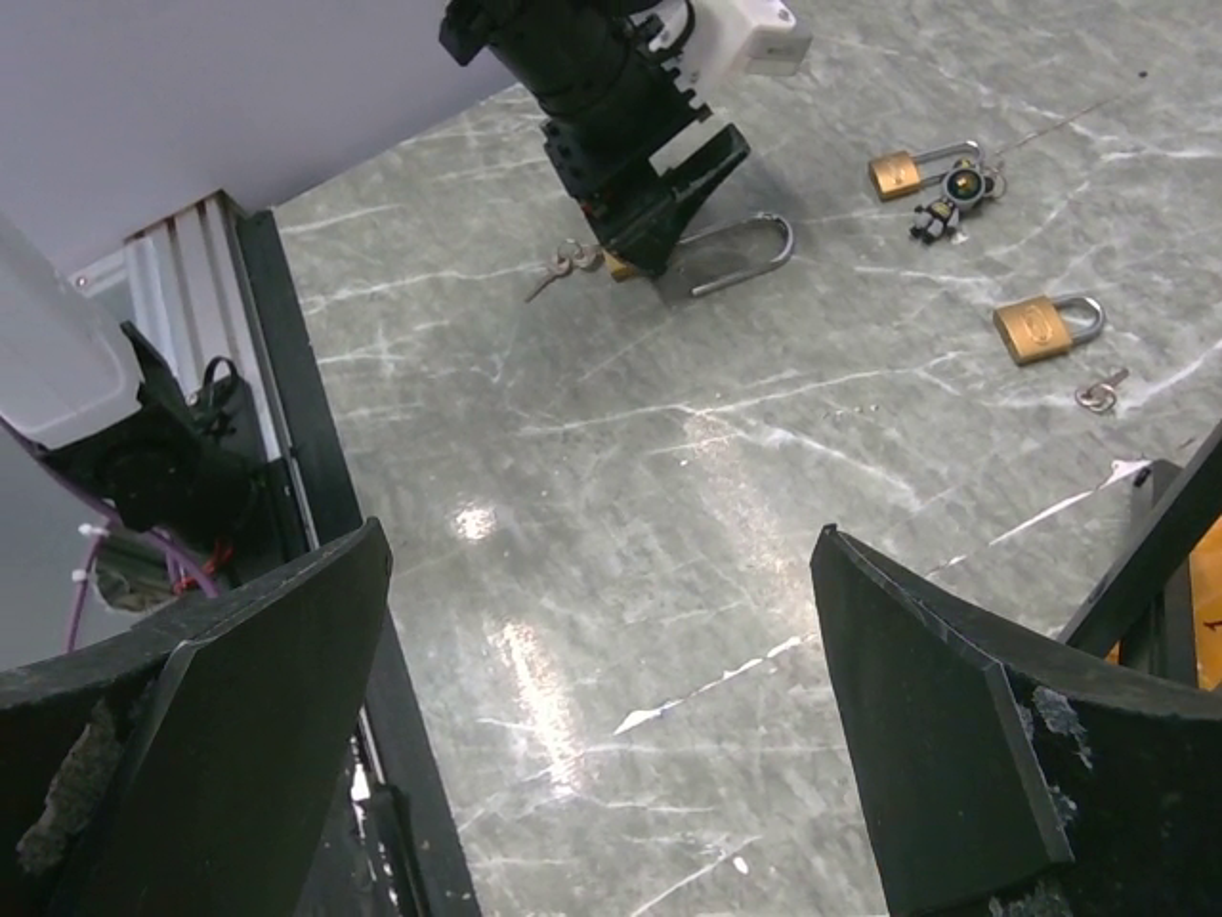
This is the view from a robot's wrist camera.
Q1. Grasp planning: width of the small padlock seen at (1033, 329)?
A1. 3.8cm.

Q2. How far apart are the thin key seen at (562, 266) and the small padlock seen at (1033, 329) in real space, point to point?
A2. 31.0cm.

Q3. Of the two, the thin key seen at (562, 266) and the small padlock seen at (1033, 329), which one is farther back?
A3. The thin key.

